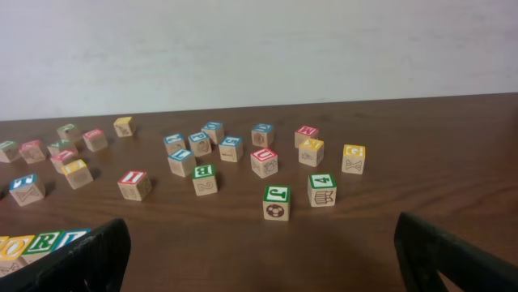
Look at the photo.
How far should the jaws open to grab the red-faced cube near <135, 186>?
=> 4.0cm
i need the depth for the red-faced cube near <135, 186>
=> 35.7cm
How wide is the yellow-faced cube near <353, 161> from the gripper's point of view?
=> 3.0cm
